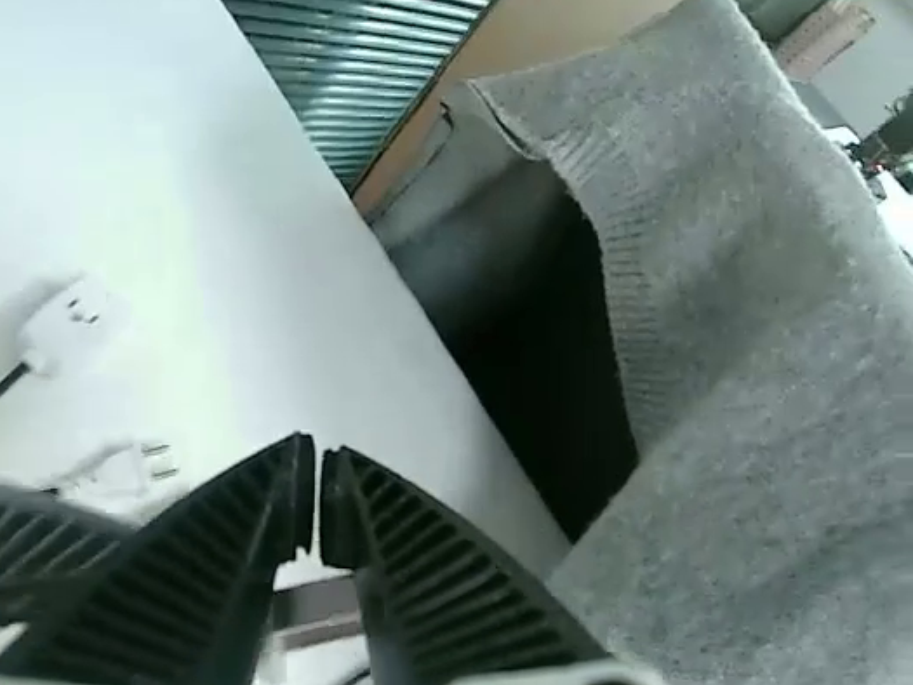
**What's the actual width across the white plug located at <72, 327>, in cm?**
3.4 centimetres.

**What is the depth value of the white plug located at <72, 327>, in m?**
0.386 metres.

